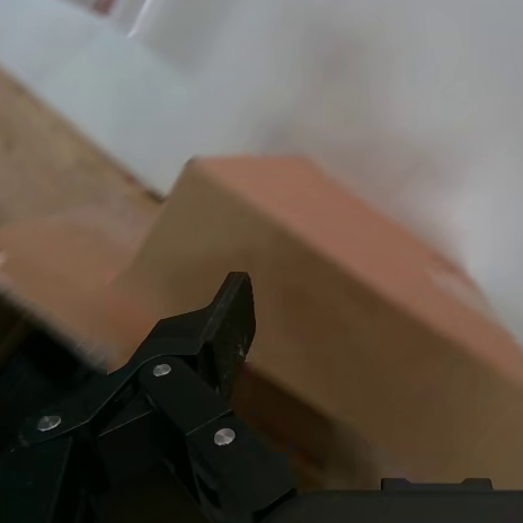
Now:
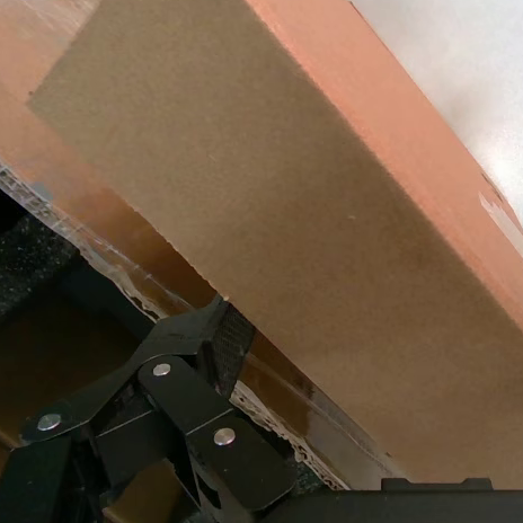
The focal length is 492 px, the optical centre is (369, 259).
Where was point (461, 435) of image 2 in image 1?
[409, 469]
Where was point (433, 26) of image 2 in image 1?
[372, 158]
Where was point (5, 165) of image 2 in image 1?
[79, 339]
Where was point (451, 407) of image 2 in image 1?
[396, 449]
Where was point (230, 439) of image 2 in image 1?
on the gripper
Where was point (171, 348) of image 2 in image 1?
on the gripper
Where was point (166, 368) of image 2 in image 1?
on the gripper
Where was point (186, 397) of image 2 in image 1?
on the gripper
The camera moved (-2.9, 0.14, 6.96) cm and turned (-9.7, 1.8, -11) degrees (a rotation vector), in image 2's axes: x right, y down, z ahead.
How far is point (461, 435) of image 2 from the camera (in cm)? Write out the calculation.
Match in image 1: (409, 469)
Lens distortion: small
Corrected for the turn = (409, 469) rotated by (9.7, -1.8, 11) degrees = (361, 379)
Parallax in x = 361 - 461 = -100 px
Pixels from centre = 361 - 369 = -8 px
Depth = (focal length × move right - pixels from centre × move ahead) / parallax = (492 × (-2.9) - (-8) × 6.96) / (-100) = (-1426.8 - (-55.68)) / (-100) = -1371.12 / (-100) = 13.7 cm
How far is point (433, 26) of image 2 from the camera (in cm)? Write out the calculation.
Match in image 1: (372, 158)
Lens distortion: small
Corrected for the turn = (372, 158) rotated by (9.7, -1.8, 11) degrees = (385, 69)
Parallax in x = 385 - 433 = -48 px
Pixels from centre = 385 - 369 = 16 px
Depth = (focal length × move right - pixels from centre × move ahead) / parallax = (492 × (-2.9) - 16 × 6.96) / (-48) = (-1426.8 - 111.36) / (-48) = -1538.16 / (-48) = 32.0 cm
